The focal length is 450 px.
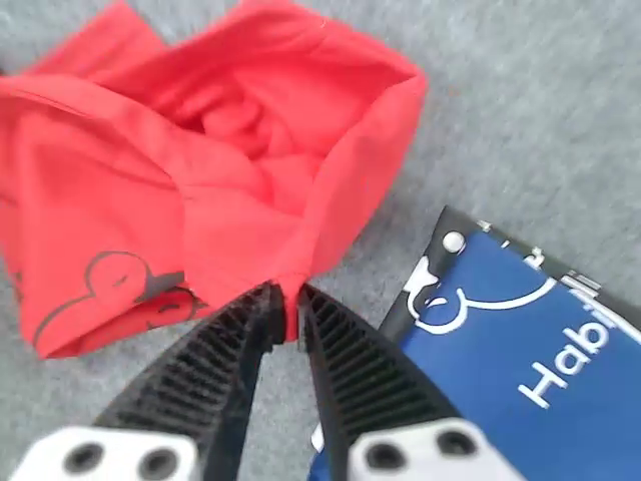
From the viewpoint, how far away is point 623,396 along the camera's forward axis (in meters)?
0.224

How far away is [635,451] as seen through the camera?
22.7cm

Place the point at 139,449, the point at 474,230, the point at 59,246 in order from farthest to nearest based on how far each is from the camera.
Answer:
the point at 474,230 → the point at 59,246 → the point at 139,449

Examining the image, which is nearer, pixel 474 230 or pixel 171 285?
pixel 171 285

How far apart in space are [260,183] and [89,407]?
15.7 centimetres

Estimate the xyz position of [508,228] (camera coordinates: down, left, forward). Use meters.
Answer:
(-0.004, -0.112, 0.266)

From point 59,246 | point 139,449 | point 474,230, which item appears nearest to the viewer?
point 139,449

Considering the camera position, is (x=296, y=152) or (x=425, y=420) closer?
(x=425, y=420)

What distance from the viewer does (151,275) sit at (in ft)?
0.691

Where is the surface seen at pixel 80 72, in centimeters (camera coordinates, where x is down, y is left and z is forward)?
(-7.7, 11.1, 21.6)

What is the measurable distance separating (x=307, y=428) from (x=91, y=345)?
12.7cm

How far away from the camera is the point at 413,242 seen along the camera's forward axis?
0.851ft

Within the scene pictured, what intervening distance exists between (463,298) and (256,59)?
5.75 inches

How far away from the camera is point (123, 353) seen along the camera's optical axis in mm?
247

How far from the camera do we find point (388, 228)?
257 millimetres

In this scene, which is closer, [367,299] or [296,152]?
[296,152]

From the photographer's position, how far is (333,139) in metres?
0.213

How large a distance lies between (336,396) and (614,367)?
0.639 feet

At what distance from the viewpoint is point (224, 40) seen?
19.5 centimetres

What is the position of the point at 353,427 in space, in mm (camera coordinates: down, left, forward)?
(35, -7, 83)

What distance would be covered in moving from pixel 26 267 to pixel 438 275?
7.83 inches

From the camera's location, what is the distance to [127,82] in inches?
8.10

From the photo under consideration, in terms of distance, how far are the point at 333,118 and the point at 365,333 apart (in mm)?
126
